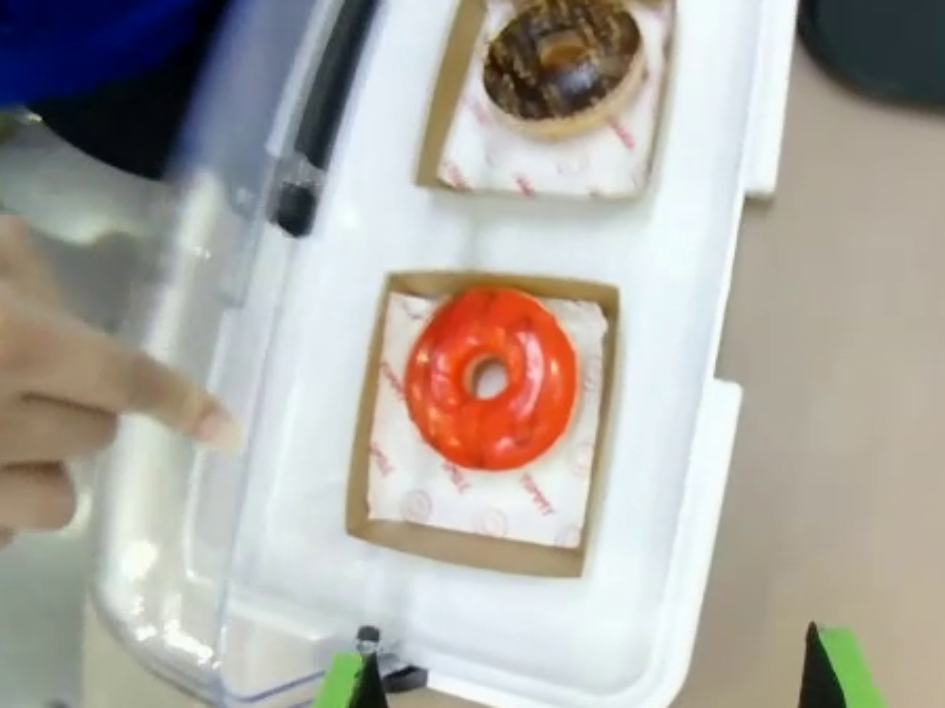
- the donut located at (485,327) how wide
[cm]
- 8.7 cm
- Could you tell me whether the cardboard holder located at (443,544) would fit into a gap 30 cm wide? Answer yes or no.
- Yes
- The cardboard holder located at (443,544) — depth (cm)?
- 38.7 cm
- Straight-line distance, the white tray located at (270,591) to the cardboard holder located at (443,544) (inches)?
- 4.9 in
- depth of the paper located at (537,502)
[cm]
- 39.6 cm
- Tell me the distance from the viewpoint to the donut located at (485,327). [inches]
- 14.7 in
